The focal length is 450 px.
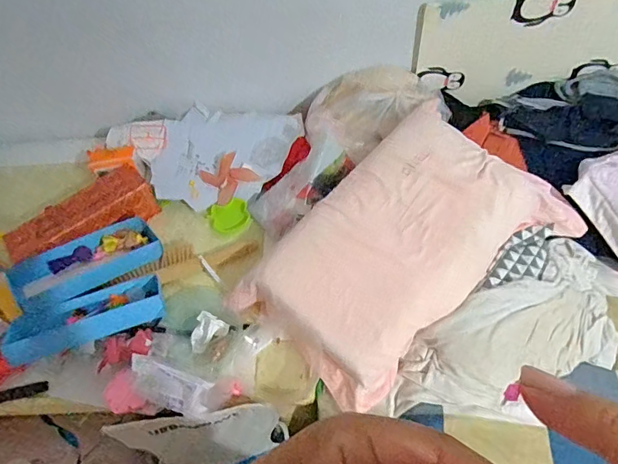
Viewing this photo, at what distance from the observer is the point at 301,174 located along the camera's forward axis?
3.508ft

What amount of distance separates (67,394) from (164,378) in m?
0.264

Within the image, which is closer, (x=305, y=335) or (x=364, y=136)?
(x=305, y=335)

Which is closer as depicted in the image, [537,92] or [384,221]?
[384,221]

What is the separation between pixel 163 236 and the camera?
109.0cm

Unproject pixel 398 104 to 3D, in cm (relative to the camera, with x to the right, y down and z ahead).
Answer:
(22.8, -32.4, 113.2)

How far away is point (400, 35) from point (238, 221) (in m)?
0.770

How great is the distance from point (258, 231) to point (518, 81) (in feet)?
2.575

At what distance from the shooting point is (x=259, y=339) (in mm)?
934

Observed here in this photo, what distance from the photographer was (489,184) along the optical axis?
3.105ft

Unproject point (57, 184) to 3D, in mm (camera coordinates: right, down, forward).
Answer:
(-676, -128, 1202)

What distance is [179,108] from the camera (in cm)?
126.3

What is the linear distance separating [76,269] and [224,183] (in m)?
0.402

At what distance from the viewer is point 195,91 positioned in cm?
127.9

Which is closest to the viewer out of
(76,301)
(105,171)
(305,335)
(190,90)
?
(305,335)

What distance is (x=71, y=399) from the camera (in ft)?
3.106

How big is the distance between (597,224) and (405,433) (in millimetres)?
1028

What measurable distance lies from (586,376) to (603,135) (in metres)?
0.561

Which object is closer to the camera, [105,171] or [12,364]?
[12,364]

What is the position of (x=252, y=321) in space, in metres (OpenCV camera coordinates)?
(-0.118, 0.188, 0.939)

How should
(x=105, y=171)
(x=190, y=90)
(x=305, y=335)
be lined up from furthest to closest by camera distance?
1. (x=190, y=90)
2. (x=105, y=171)
3. (x=305, y=335)

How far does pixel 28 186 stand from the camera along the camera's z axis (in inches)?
49.02

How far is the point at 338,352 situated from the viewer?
844 mm
